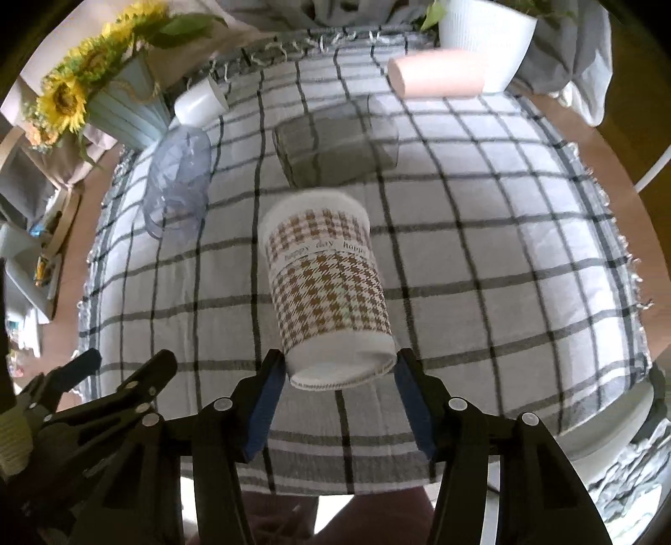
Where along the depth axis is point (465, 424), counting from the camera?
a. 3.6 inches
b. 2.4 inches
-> b.
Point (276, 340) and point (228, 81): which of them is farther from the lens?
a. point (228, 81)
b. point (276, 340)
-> a.
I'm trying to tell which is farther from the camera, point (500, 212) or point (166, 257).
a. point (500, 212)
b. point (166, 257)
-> b.
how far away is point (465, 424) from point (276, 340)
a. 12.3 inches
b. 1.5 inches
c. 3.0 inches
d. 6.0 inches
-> d.
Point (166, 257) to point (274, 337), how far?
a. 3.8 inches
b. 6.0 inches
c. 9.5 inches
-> b.
